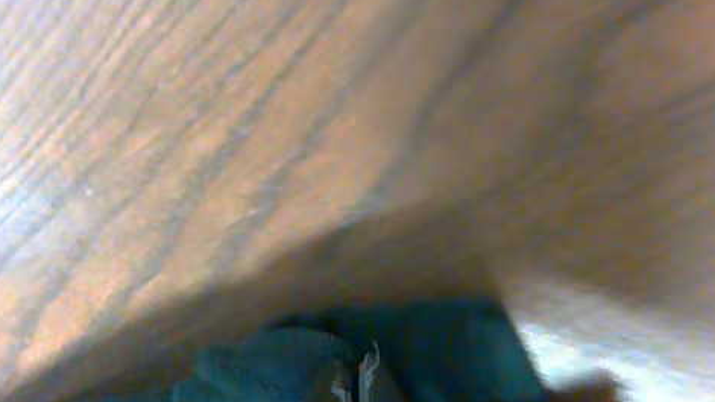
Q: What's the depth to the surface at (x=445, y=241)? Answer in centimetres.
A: 12.4 cm.
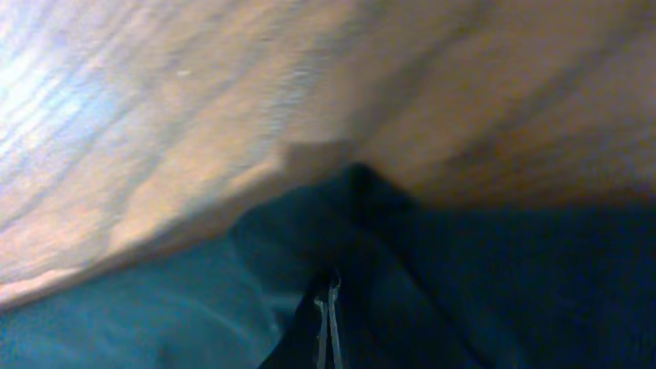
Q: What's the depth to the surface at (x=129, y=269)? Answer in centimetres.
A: 14.2 cm.
